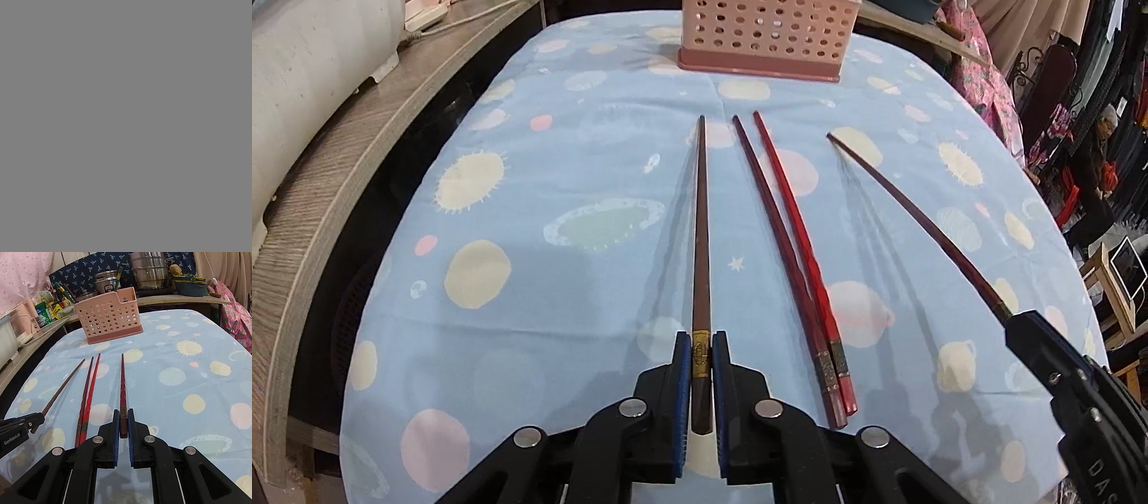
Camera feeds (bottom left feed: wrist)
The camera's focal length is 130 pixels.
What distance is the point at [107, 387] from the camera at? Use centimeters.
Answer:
24.6 centimeters
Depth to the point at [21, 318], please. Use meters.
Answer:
0.536 meters
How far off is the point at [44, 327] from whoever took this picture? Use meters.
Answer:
0.698 meters
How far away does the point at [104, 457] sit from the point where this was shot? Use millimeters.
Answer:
63 millimeters
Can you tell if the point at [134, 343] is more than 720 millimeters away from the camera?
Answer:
no
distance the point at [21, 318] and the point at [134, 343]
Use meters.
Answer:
0.724 meters
